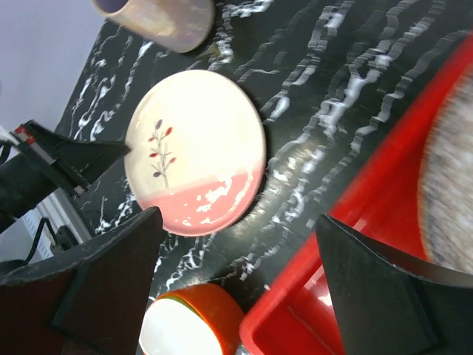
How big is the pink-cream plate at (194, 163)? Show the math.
Physical size ≈ 21.0 cm
Opposite edges: (195, 70), (195, 235)
Size in the image = 235 - 70 = 165 px
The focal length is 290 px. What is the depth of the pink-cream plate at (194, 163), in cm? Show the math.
Depth = focal length * physical size / size in the image = 290 * 21.0 / 165 = 36.9 cm
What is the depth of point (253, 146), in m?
0.333
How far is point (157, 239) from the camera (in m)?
0.140
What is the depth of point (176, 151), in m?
0.393
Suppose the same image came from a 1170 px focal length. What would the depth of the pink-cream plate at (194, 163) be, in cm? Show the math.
Depth = focal length * physical size / size in the image = 1170 * 21.0 / 165 = 148.9 cm
